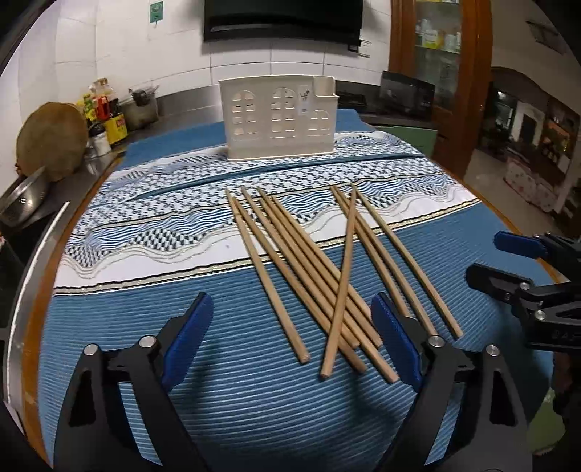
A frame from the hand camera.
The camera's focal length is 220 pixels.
Give me the range from the camera to point (454, 183). Report lengths in cm. Digits only.
34
Please tell me the depth of the white utensil holder @ (277, 119) as seen from the camera. Report lengths in cm. Digits only.
32
How far would I have to move to get from point (354, 302) to the white utensil holder @ (277, 119) in a straight line (cm)? Digits only.
29
Is it point (223, 72) or point (326, 203) that's farther from the camera?
point (223, 72)
For this image, determine the depth of point (354, 302). Report lengths in cm. Digits only.
17
Say whether point (283, 162) is located less than 20 cm from the camera that shot this.
No
distance camera point (170, 129)
Report lengths in cm. Digits only.
68
Give the depth of point (187, 126) relative to the camera. Report lengths in cm. Digits only.
69
